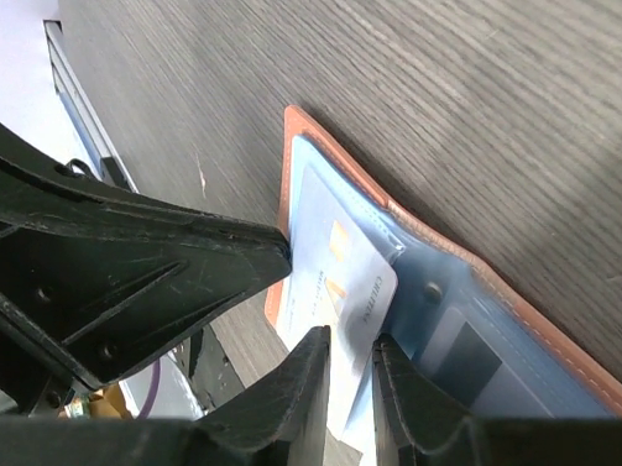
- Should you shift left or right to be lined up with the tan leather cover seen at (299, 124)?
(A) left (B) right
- (A)
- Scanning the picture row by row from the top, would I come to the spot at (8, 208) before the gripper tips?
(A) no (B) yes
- (B)
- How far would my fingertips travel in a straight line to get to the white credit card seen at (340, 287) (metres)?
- 0.016 m.
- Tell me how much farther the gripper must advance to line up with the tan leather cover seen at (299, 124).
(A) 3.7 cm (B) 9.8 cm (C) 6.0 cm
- (C)
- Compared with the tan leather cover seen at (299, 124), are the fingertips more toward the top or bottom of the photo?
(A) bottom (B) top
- (A)
